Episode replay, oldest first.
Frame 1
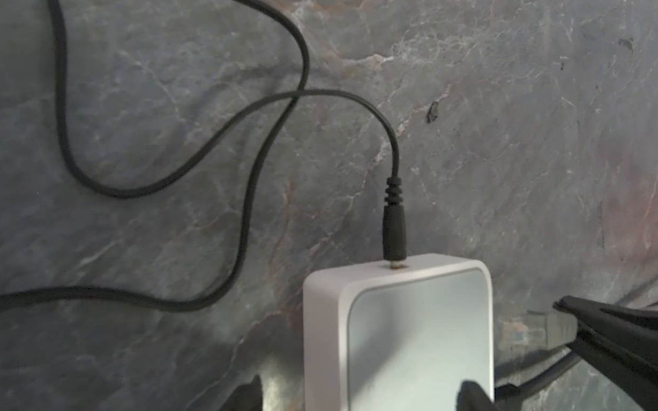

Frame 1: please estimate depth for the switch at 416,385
11.5 cm
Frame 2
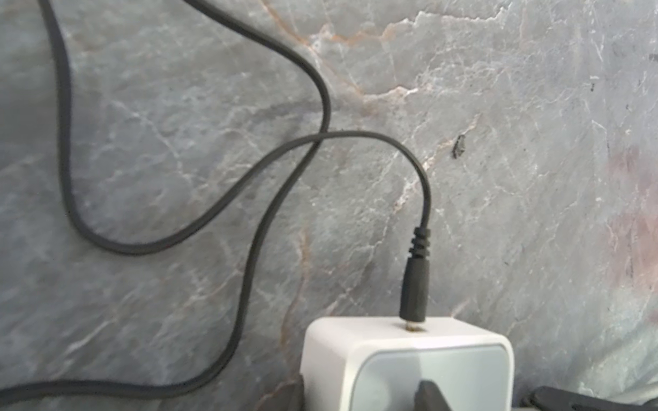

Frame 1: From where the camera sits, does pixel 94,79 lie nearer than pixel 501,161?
yes
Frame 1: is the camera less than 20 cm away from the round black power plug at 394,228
yes
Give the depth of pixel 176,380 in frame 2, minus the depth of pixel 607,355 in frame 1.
-5.2 cm
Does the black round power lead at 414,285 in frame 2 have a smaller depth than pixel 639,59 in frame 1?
yes
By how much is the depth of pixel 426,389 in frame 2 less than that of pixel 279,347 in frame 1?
2.9 cm
